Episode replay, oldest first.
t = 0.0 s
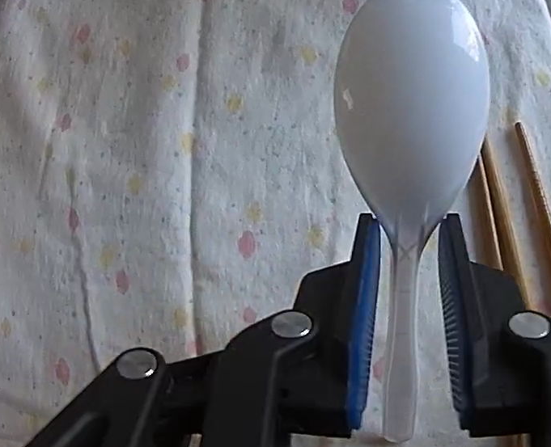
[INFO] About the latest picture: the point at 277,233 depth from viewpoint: 207mm.
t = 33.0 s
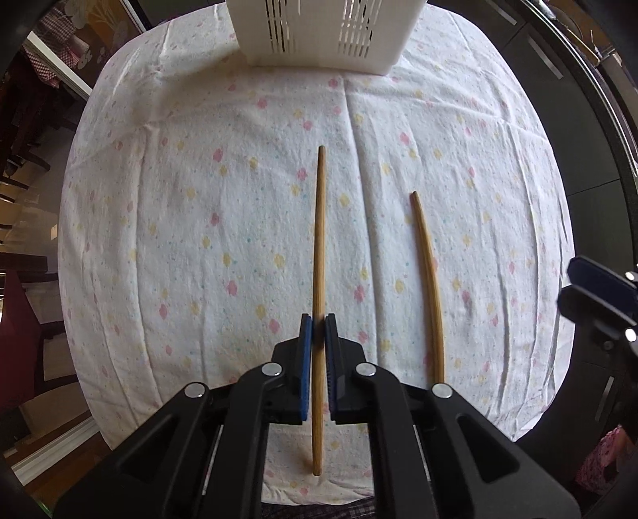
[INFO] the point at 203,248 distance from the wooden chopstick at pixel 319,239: 82mm.
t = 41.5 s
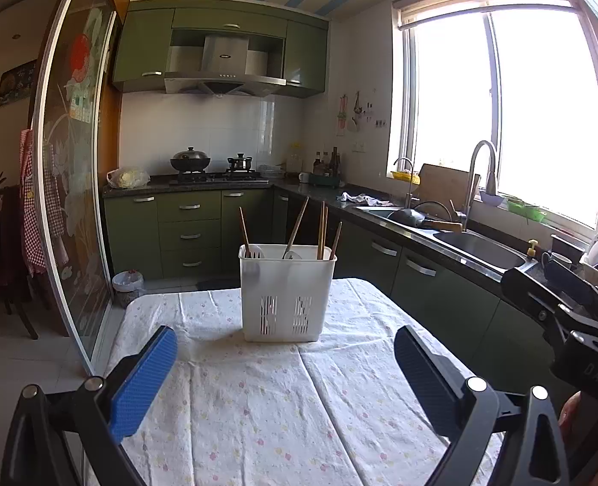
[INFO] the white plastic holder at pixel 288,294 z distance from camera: 395mm.
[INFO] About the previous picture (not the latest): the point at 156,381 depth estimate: 152mm.
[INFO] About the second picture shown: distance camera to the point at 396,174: 165mm.
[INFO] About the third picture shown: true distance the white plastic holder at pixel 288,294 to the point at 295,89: 2170mm.
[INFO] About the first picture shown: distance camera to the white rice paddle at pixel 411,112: 120mm.
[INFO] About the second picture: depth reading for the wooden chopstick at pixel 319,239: 144mm.
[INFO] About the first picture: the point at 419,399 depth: 186mm.
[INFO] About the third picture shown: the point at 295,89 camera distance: 2029mm.
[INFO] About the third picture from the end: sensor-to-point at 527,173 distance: 195mm.
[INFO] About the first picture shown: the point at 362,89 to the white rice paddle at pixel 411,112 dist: 15mm.
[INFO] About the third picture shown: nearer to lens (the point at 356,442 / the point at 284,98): The point at 356,442.
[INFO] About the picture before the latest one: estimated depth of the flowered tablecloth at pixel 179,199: 159mm.
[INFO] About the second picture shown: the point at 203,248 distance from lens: 159mm.
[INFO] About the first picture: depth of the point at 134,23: 237mm.
